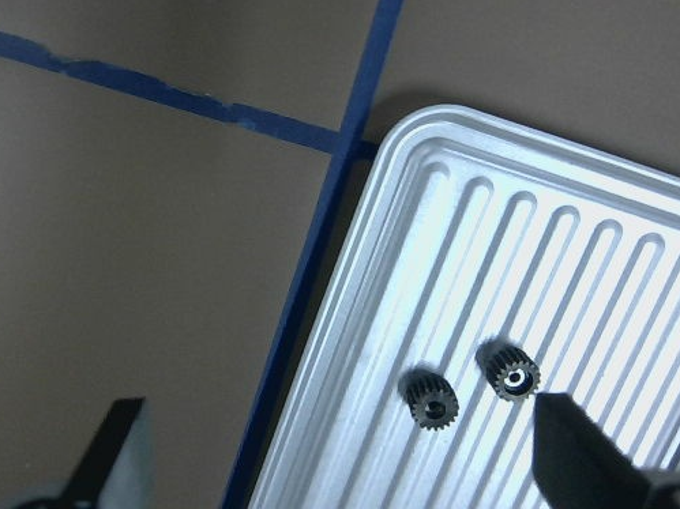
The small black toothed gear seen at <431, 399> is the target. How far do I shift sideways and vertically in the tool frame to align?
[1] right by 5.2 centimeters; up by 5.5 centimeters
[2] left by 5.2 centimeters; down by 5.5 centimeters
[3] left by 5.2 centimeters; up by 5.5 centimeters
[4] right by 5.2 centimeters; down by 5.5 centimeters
4

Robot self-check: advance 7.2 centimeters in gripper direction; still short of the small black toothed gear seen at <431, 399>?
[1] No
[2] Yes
2

